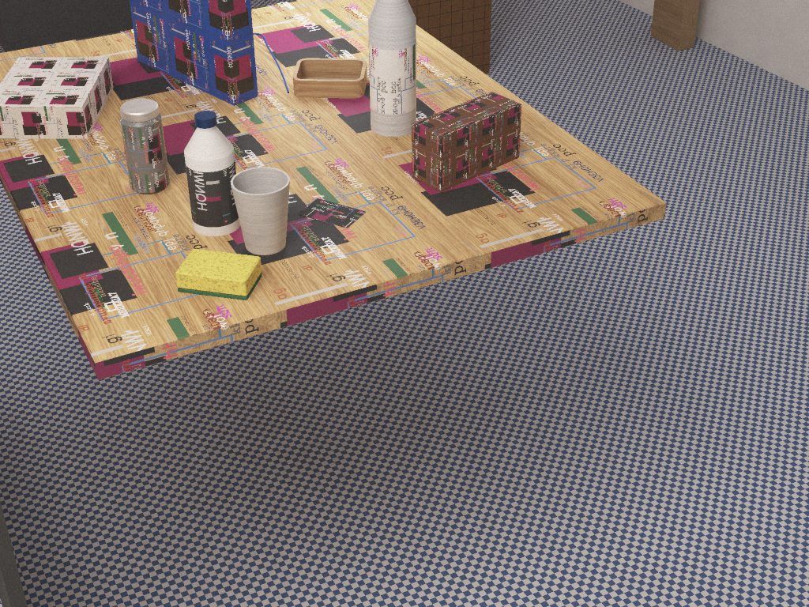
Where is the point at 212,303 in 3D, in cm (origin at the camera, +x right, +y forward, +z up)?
(-25.1, 160.9, 0.1)

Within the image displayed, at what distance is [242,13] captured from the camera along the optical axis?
2.047 metres

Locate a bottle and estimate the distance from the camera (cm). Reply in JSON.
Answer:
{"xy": [211, 178], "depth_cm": 169.9}

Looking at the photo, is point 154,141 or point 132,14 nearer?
point 154,141

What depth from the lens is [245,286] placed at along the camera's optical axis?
5.252 feet

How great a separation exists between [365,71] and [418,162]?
1.195 ft

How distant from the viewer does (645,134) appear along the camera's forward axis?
151.01 inches

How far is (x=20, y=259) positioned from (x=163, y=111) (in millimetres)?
1319

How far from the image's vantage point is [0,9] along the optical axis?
429.1cm

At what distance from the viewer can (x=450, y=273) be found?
1.698 m

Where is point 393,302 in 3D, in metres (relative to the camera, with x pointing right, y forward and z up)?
(-0.027, 3.068, 0.003)

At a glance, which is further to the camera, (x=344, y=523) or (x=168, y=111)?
(x=344, y=523)

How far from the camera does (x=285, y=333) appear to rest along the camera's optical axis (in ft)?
9.714

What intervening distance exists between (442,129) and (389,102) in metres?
0.186

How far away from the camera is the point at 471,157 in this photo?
186.6 centimetres

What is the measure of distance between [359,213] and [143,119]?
342 mm

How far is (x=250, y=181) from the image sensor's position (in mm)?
1708

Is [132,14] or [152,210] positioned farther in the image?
[132,14]

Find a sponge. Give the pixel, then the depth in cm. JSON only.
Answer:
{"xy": [219, 274], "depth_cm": 160.8}
